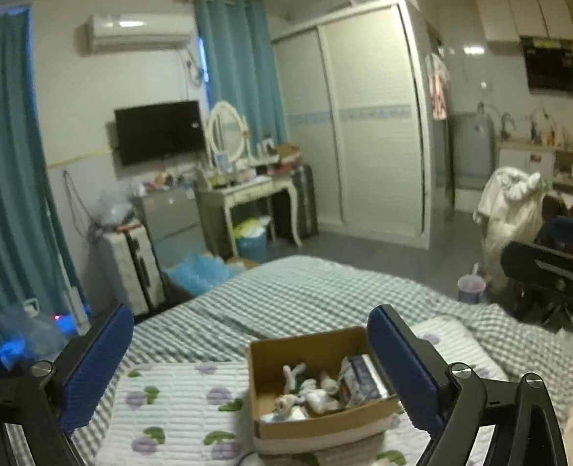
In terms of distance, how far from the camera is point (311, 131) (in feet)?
9.32

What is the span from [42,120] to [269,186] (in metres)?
1.86

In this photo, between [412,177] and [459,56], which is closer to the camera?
[412,177]

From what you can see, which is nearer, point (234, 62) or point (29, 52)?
point (29, 52)

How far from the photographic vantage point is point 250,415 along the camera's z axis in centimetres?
46.4

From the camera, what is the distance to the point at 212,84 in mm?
2350

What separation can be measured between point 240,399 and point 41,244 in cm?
197.0

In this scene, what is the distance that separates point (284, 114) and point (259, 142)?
49.9 centimetres

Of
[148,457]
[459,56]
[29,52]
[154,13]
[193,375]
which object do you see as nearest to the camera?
[148,457]

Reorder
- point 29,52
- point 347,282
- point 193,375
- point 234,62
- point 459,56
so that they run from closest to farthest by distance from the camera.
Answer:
point 193,375 < point 347,282 < point 29,52 < point 234,62 < point 459,56

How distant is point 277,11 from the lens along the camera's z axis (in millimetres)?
2758

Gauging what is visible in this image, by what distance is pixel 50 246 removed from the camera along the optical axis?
64.87 inches

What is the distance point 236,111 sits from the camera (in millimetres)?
2524

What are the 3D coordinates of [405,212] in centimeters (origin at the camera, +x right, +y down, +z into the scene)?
(103.1, -16.5, 245.7)

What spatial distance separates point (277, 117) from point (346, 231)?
1.34 m

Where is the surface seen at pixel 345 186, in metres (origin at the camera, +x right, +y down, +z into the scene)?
(0.562, -0.434, 2.795)

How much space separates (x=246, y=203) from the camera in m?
2.70

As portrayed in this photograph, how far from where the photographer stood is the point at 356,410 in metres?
0.36

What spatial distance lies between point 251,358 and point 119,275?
5.040 ft

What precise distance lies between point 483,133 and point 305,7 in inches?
95.24

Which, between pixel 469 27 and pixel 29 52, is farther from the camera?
pixel 469 27

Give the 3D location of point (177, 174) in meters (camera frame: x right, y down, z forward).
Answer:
(-0.865, -0.472, 2.273)

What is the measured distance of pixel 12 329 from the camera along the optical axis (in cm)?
128.9
